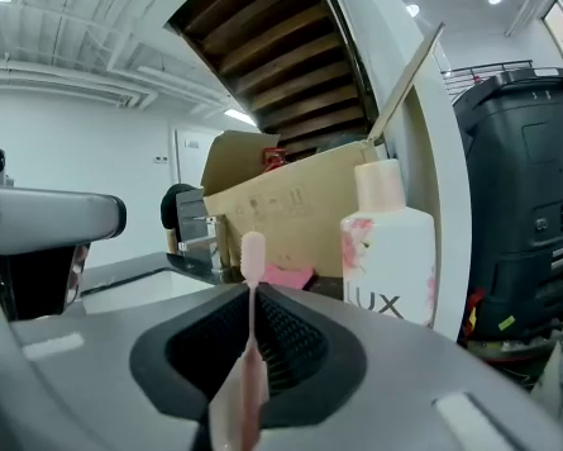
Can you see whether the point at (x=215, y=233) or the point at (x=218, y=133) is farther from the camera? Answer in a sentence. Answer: The farther one is the point at (x=218, y=133).
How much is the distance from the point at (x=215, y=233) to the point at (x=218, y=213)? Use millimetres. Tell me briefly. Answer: About 74 mm.
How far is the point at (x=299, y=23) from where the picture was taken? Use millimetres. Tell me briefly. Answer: 1010 mm or so.
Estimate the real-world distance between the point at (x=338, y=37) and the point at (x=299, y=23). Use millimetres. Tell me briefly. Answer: Just about 337 mm.
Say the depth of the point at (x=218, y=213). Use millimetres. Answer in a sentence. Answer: It's 559 mm away.
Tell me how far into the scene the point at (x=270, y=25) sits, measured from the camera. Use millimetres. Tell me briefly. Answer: Approximately 1087 mm.
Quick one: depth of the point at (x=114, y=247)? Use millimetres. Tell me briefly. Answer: Maybe 1830 mm.
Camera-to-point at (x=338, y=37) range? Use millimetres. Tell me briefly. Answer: Roughly 1084 mm from the viewpoint.
